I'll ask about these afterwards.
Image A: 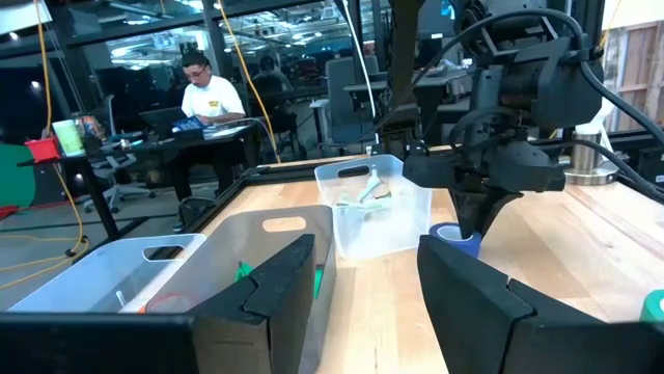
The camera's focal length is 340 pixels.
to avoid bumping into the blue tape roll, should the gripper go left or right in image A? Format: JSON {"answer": "left"}
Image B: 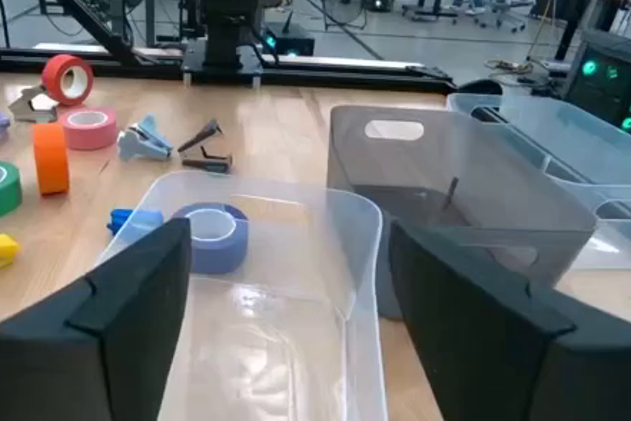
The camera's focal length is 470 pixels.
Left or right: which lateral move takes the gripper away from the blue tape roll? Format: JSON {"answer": "right"}
